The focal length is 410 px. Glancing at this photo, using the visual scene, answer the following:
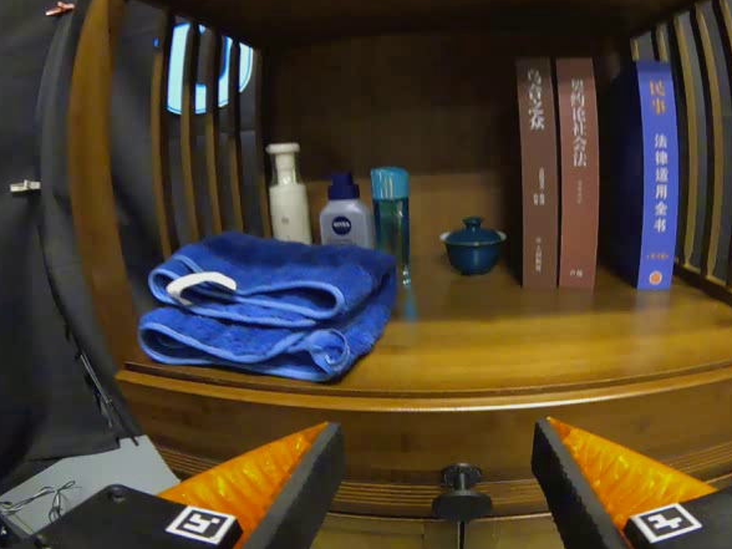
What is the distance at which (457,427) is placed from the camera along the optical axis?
217 millimetres

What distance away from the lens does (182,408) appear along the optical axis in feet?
0.852

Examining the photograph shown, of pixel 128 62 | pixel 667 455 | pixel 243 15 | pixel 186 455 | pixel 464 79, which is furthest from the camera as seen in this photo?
pixel 128 62

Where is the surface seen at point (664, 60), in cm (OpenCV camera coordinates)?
(34.2, -29.9, 32.3)

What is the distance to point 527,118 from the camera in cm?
33.8

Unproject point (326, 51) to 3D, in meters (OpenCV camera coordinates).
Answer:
(-0.071, -0.358, 0.497)

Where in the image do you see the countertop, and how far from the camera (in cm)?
(555, 333), 28.3 cm

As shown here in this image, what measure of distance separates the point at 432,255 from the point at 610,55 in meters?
0.425

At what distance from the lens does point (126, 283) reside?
28.8 cm

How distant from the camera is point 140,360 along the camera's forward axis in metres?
0.282

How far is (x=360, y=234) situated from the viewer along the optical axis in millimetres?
457

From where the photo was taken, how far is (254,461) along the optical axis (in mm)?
115

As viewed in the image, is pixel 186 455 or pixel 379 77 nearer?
pixel 186 455

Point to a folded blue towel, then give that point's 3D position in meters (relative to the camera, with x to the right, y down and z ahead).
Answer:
(275,301), at (-0.063, 0.022, 0.279)

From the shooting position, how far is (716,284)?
0.933 ft

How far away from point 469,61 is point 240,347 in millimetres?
485

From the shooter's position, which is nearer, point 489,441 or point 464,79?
point 489,441

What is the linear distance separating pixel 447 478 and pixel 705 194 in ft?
1.367

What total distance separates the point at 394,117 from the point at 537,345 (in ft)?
1.296

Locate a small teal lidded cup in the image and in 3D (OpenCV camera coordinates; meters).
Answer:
(473, 248), at (0.112, -0.031, 0.415)
